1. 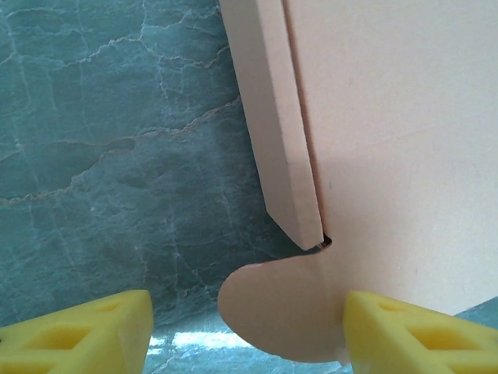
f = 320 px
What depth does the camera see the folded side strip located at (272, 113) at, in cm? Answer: 9.1 cm.
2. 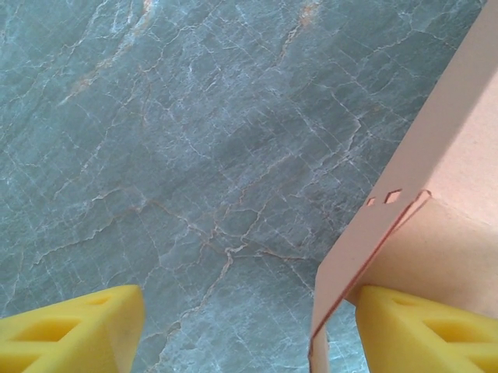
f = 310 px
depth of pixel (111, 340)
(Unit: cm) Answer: 7.5 cm.
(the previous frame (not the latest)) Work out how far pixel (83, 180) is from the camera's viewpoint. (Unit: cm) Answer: 11.1 cm.
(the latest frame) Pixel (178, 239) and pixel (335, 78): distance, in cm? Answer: 13.5 cm.
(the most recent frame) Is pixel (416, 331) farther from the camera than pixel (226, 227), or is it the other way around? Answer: Pixel (226, 227).
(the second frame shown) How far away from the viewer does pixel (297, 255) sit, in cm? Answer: 17.3 cm.
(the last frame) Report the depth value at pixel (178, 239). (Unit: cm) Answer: 19.2 cm.
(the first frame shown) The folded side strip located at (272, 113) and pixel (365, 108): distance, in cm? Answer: 2.6 cm.
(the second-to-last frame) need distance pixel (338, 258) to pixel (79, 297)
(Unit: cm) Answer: 8.9 cm.
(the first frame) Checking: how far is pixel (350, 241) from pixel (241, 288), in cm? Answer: 3.5 cm.
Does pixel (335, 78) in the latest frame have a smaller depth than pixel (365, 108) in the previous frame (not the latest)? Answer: No.
